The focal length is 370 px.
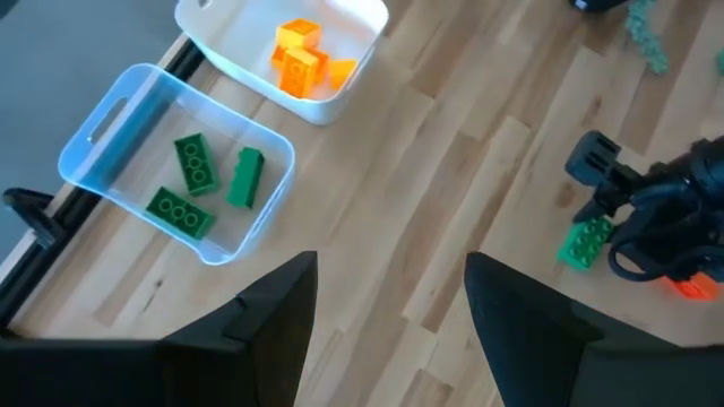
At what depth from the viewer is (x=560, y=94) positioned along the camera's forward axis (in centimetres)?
47.3

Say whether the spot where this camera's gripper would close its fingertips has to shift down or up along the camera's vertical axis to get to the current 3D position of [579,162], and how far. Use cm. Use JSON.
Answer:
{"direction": "up", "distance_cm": 6.3}

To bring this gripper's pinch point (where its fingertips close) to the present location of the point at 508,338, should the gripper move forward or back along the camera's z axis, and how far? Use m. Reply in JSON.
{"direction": "back", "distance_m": 0.026}

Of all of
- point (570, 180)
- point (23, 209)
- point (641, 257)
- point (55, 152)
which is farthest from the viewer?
point (55, 152)

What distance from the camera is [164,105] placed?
1.411ft

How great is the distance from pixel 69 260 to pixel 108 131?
15.2 centimetres

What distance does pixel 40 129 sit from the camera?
49.82 inches

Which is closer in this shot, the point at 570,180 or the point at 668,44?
the point at 570,180

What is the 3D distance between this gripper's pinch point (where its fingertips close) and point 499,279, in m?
0.03

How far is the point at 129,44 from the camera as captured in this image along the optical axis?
134.3 centimetres

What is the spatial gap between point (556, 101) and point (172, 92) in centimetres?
46.8

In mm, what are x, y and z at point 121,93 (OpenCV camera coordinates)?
(-244, -115, 365)

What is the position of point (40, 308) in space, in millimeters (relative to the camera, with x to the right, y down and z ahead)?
(-349, 109, 390)

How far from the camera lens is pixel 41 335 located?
1.267ft

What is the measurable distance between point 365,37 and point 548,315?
450mm

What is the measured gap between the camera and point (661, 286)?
43.2 cm

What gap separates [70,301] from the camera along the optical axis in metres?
0.39

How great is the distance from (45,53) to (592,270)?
1791mm

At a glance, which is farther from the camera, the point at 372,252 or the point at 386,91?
the point at 386,91

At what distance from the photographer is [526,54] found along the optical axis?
0.48 metres

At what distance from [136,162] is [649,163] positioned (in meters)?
0.63

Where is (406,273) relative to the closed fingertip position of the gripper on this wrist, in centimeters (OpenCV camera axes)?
(3.8, 5.6, 31.1)

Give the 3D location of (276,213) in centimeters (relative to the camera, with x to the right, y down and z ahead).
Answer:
(-10.1, 0.7, 42.4)

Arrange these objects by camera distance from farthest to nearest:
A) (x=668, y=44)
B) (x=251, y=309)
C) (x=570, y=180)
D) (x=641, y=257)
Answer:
1. (x=668, y=44)
2. (x=570, y=180)
3. (x=641, y=257)
4. (x=251, y=309)

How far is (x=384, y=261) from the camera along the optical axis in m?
0.42

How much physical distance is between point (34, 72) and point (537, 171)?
1691mm

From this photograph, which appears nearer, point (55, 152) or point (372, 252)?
point (372, 252)
